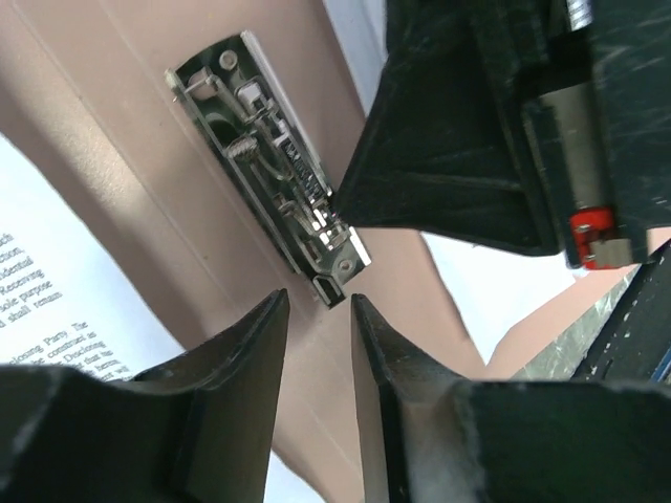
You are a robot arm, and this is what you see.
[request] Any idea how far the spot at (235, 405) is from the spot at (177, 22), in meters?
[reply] 0.121 meters.
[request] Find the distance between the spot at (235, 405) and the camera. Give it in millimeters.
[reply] 71 millimeters.
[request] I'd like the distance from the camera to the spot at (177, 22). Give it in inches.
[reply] 5.1 inches.
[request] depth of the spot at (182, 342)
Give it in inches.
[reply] 6.1 inches.
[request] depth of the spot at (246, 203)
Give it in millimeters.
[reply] 151 millimeters.
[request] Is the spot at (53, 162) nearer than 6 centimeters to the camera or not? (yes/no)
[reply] No.
